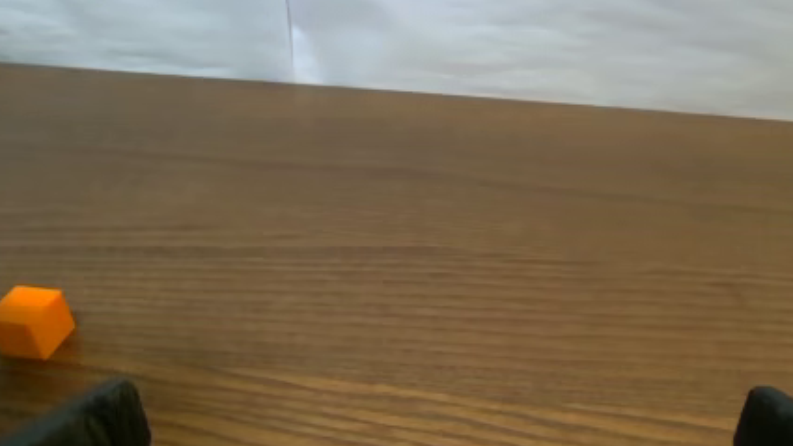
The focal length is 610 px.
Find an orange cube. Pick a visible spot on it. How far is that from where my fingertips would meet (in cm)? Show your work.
Where the fingertips would meet: pixel (441, 418), depth ≈ 9.9 cm
Orange cube: pixel (30, 323), depth ≈ 31.1 cm
Forward = object depth - fingertip depth = 31.1 - 9.9 = 21.2 cm
Right of the fingertips ≈ -20.9 cm
Down from the fingertips ≈ 1.7 cm
Total distance = √(forward² + right² + down²) = √(21.2² + (-20.9)² + 1.7²) = 29.8 cm
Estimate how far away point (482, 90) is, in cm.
62.6
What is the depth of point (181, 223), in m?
0.429
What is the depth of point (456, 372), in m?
0.323
